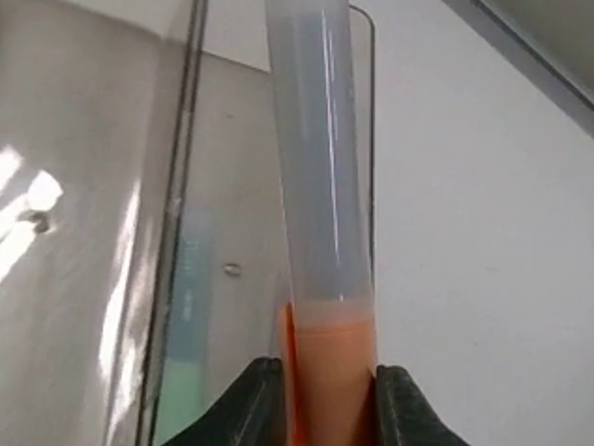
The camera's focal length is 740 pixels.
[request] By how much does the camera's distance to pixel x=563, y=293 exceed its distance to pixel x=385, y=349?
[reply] Roughly 62 mm farther from the camera.
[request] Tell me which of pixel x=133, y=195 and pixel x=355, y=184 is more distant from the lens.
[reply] Pixel x=133, y=195 is the farther one.
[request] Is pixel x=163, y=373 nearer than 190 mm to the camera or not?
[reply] No.
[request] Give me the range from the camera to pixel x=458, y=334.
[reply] Close to 361 mm.
